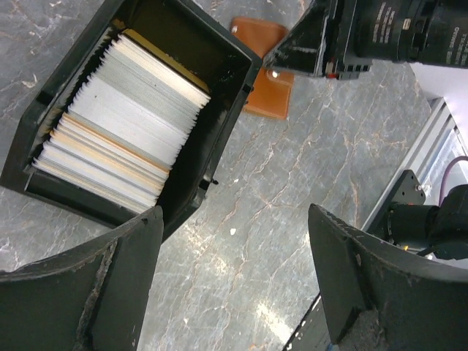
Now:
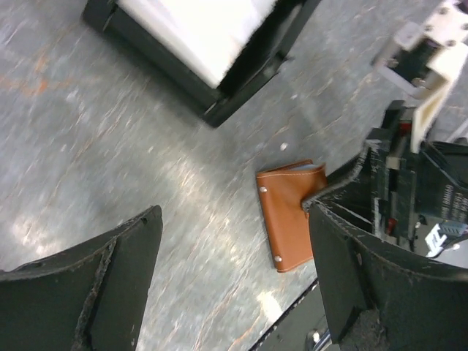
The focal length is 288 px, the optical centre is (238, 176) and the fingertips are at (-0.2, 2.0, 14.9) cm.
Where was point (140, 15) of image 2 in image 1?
[60, 172]
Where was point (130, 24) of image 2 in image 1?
[53, 180]
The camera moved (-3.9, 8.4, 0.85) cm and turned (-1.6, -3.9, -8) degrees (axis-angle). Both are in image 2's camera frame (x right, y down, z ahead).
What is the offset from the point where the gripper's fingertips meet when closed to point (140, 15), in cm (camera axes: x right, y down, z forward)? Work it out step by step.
In image 1: (60, 172)
Lens distortion: small
With the camera's turn undone = (60, 172) rotated by (1.6, 3.9, 8) degrees = (88, 142)
Disparity in y = 142 - 15 = 127 px
Pixels from centre = 142 - 176 = -34 px
Depth = (focal length · move down - pixels from centre · move ahead) / disparity = (288 · 8.4 - (-34) · 0.85) / 127 = (2419.2 - (-28.9)) / 127 = 2448.1 / 127 = 19.3 cm
Right of the camera = (x - centre x) · depth / focal length = (140 - 238) · 19.3 / 288 = -6.6 cm
Down from the camera = (y - centre y) · depth / focal length = (15 - 176) · 19.3 / 288 = -10.8 cm
Offset = (right, down, depth) - fingertips = (-6.6, -10.8, 19.3) - (-0.2, 2.0, 14.9) = (-6.4, -12.8, 4.4) cm
Between the fingers? no
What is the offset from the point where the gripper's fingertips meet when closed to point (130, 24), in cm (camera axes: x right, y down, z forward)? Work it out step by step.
In image 1: (53, 180)
Lens distortion: small
With the camera's turn undone = (53, 180) rotated by (1.6, 3.9, 8) degrees = (81, 149)
Disparity in y = 149 - 24 = 125 px
Pixels from centre = 149 - 176 = -27 px
Depth = (focal length · move down - pixels from centre · move ahead) / disparity = (288 · 8.4 - (-27) · 0.85) / 125 = (2419.2 - (-22.95)) / 125 = 2442.15 / 125 = 19.5 cm
Right of the camera = (x - centre x) · depth / focal length = (130 - 238) · 19.5 / 288 = -7.3 cm
Down from the camera = (y - centre y) · depth / focal length = (24 - 176) · 19.5 / 288 = -10.3 cm
Offset = (right, down, depth) - fingertips = (-7.3, -10.3, 19.5) - (-0.2, 2.0, 14.9) = (-7.1, -12.3, 4.6) cm
Between the fingers? no
